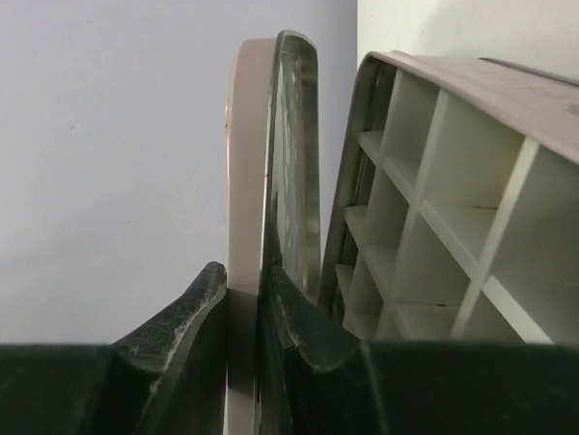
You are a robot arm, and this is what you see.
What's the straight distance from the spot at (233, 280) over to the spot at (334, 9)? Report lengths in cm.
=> 45.4 cm.
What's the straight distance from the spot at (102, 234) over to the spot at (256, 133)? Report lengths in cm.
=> 35.9 cm.
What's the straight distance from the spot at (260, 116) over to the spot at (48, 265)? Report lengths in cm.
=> 38.5 cm.
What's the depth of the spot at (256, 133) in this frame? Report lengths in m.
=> 0.111 m.
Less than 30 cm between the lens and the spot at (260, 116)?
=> Yes.
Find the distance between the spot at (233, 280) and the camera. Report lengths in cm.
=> 11.2 cm.
